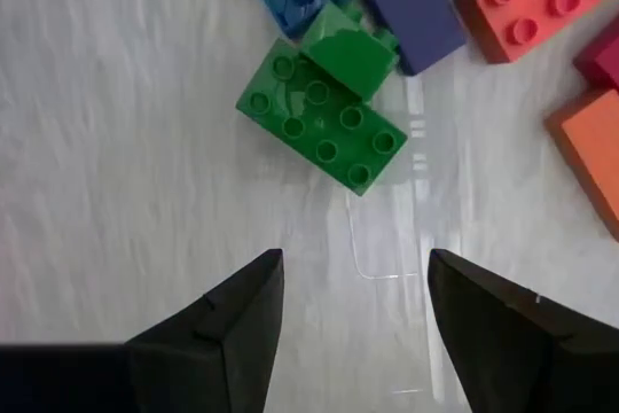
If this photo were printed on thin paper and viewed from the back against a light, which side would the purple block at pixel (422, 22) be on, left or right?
left
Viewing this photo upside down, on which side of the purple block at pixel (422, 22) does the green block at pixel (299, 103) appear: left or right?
right
